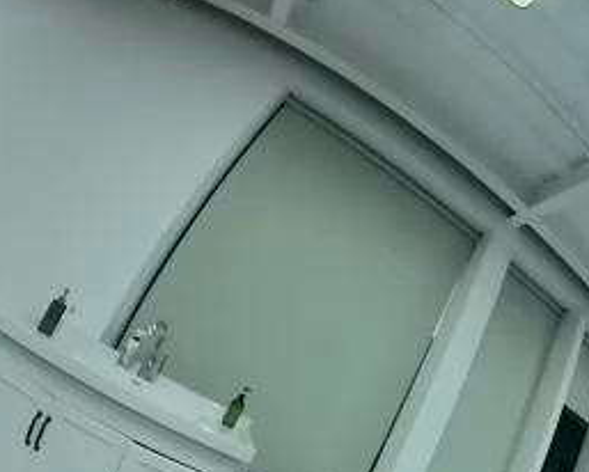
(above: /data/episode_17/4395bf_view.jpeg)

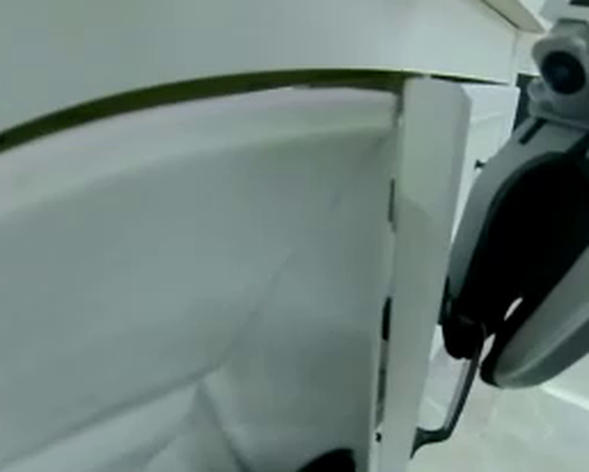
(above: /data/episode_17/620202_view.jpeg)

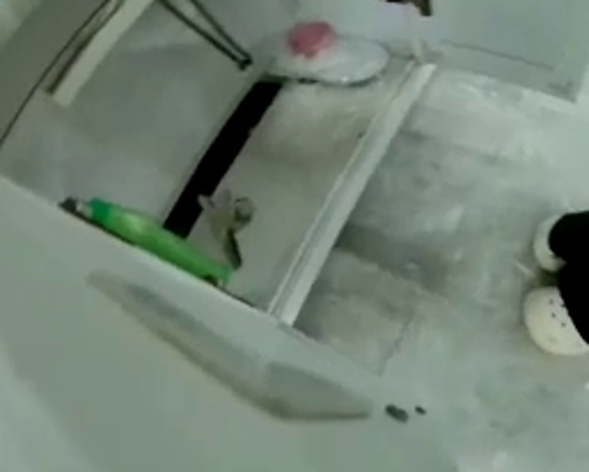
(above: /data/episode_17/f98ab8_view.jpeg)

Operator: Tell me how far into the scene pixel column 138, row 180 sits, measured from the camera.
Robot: 0.77 m.
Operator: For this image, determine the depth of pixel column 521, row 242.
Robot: 0.62 m.
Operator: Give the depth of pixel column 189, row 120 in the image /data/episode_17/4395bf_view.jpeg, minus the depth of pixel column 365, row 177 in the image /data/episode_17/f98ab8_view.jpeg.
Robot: 1.36 m.
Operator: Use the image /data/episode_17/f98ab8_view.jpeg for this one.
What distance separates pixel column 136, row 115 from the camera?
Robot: 0.73 m.
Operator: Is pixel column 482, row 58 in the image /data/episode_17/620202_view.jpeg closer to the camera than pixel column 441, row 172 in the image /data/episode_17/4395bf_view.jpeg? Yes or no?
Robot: Yes.
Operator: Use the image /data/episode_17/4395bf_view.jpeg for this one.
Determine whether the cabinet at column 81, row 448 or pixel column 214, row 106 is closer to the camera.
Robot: The cabinet at column 81, row 448.
